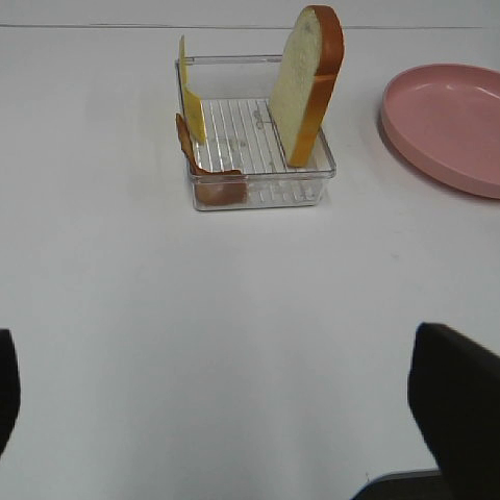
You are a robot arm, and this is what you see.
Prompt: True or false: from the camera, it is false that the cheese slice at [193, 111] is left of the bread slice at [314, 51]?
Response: false

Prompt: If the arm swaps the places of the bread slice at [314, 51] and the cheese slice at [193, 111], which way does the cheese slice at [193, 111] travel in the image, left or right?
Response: right

